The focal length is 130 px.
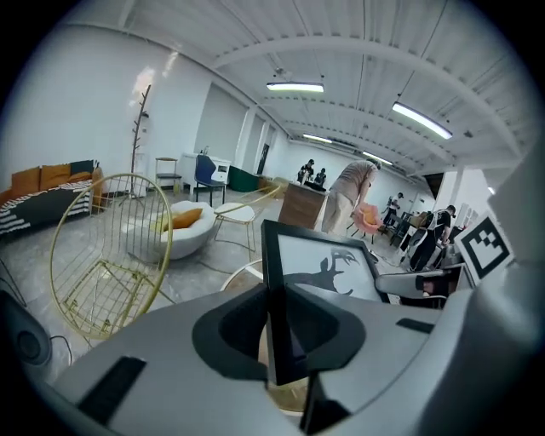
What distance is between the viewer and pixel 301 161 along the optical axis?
5.334 metres

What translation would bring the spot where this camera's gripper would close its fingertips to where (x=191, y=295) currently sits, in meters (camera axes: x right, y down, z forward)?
(-0.574, 0.459, 0.607)

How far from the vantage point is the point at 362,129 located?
2.989 m

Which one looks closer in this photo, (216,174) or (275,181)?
(216,174)

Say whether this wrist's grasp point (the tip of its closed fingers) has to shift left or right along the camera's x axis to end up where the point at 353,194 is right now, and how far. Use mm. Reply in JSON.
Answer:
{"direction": "right", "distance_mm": 907}

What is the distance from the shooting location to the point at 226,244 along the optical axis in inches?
52.81

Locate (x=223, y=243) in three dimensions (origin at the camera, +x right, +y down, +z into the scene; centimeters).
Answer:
(-55.5, 25.3, 134.8)

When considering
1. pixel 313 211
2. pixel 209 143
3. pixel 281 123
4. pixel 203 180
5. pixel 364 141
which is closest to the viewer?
pixel 313 211

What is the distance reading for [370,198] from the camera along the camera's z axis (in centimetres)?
452.8

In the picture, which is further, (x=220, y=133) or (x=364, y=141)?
(x=364, y=141)

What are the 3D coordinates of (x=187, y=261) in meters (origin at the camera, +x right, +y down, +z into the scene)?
(-0.739, 0.358, 0.955)

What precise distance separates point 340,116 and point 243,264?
4.307m

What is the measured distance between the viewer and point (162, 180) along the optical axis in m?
2.149

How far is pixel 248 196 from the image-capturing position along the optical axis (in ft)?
11.322

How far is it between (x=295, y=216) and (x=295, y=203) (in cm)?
16.2

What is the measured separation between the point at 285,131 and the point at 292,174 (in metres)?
1.947

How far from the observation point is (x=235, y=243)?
1.401 m

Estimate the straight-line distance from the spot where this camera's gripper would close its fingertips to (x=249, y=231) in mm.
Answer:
1689

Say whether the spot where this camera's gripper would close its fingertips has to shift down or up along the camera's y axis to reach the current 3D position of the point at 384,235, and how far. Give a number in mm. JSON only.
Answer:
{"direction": "down", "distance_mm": 514}

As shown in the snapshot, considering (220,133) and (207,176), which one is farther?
(220,133)

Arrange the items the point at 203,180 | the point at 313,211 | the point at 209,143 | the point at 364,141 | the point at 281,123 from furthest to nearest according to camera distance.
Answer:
the point at 281,123 > the point at 364,141 > the point at 209,143 > the point at 203,180 > the point at 313,211

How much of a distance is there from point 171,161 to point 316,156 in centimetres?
509.8

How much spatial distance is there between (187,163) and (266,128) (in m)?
3.407

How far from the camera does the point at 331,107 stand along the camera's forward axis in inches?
100.24

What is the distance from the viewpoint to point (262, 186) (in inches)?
171.67

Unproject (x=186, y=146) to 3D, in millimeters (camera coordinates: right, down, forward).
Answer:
(-1924, -1621, 2298)

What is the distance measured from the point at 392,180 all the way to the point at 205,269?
21.275 feet
